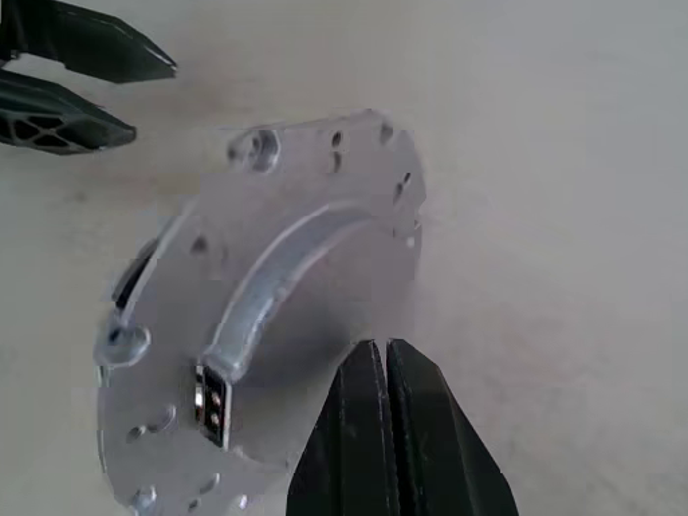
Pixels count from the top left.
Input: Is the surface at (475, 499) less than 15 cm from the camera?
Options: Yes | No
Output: Yes
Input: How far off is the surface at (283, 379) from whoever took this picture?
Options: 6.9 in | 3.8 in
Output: 3.8 in
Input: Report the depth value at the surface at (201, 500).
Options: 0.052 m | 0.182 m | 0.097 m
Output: 0.097 m
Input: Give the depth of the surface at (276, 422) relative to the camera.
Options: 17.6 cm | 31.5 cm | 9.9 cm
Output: 9.9 cm
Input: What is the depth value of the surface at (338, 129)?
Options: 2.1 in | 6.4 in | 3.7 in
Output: 3.7 in
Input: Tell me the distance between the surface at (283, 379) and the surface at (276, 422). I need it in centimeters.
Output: 1.0 cm.
